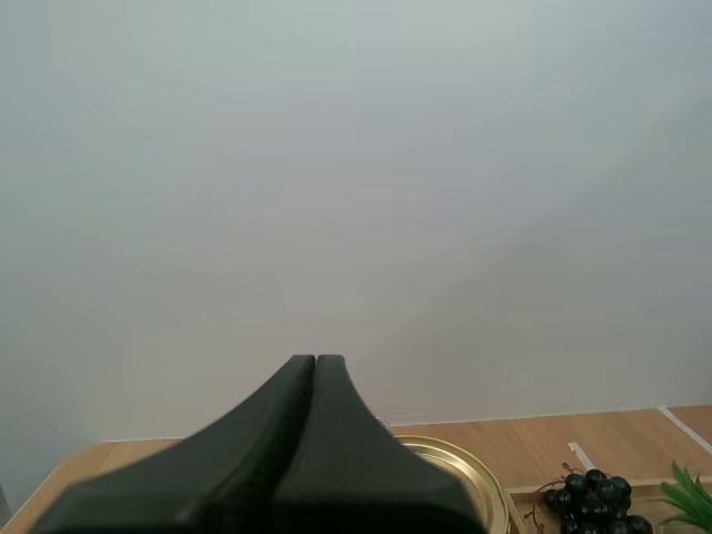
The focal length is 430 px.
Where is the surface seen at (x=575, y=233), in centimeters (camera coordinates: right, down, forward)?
(26.8, -3.9, 54.4)

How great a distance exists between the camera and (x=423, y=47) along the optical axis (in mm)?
471

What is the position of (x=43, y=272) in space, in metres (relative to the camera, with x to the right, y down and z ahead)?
(-0.386, 0.010, 0.516)

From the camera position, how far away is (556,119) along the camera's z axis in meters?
0.502

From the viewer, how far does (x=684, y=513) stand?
0.434 metres

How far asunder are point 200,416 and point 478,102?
53.9cm

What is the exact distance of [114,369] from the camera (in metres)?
0.561

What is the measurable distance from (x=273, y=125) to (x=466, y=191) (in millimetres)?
239

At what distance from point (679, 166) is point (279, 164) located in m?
0.487

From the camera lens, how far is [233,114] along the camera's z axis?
47.6cm

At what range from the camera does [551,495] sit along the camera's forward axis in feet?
1.440

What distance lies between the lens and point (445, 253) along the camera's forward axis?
541mm

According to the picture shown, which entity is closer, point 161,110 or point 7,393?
point 161,110

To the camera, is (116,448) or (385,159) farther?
(116,448)

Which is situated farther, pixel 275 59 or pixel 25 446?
pixel 25 446

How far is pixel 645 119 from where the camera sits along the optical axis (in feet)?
1.669

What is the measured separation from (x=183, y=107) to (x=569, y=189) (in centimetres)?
46.0

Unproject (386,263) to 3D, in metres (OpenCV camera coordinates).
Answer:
(0.029, -0.001, 0.540)

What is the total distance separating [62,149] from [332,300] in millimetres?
349

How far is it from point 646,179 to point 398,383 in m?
0.408

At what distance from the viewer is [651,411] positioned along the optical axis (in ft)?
2.028
